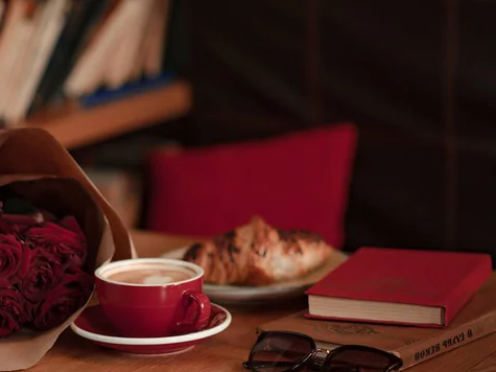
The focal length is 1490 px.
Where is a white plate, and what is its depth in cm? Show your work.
Pixel: (265, 291)
Edge pixels: (161, 255), (347, 257)
Size in the image = √((347 - 161)² + (257 - 255)²) = 186 px
Physical size ≈ 21.2 cm
Depth = focal length × physical size / size in the image = 1490 × 21.2 / 186 = 169.8 cm
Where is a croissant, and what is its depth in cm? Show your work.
Pixel: (258, 255)
Edge pixels: (184, 259), (331, 250)
Size in the image = √((331 - 184)² + (259 - 250)²) = 147 px
Physical size ≈ 17.3 cm
Depth = focal length × physical size / size in the image = 1490 × 17.3 / 147 = 175.4 cm
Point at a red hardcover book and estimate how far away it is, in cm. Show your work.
Pixel: (400, 287)
Edge pixels: (308, 298), (488, 277)
Size in the image = √((488 - 308)² + (298 - 277)²) = 181 px
Physical size ≈ 19.8 cm
Depth = focal length × physical size / size in the image = 1490 × 19.8 / 181 = 163.0 cm
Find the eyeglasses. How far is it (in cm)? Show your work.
Pixel: (332, 367)
Edge pixels: (251, 350), (397, 369)
Size in the image = √((397 - 251)² + (369 - 350)²) = 147 px
Physical size ≈ 14.8 cm
Depth = focal length × physical size / size in the image = 1490 × 14.8 / 147 = 150.0 cm
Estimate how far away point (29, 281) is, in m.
1.584
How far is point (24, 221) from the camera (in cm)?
163.1
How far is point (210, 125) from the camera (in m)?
2.979
